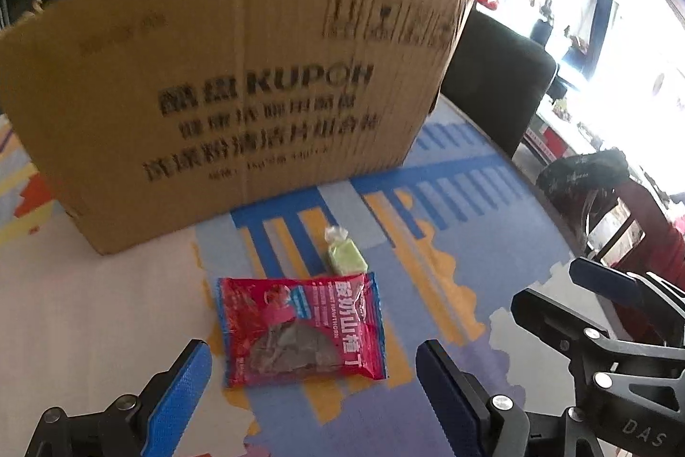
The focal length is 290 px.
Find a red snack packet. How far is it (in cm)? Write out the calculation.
Pixel: (283, 328)
Opposite edges: (223, 332), (381, 324)
Size in the image = √((381 − 223)² + (332 − 324)²) = 158 px
Real size ≈ 7.9 cm
Depth = focal length × real size ÷ size in the image = 290 × 7.9 ÷ 158 = 14.5 cm
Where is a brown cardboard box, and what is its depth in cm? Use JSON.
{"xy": [170, 96], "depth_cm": 9.4}
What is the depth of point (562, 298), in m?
0.181
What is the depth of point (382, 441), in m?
0.126
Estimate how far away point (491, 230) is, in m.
0.203
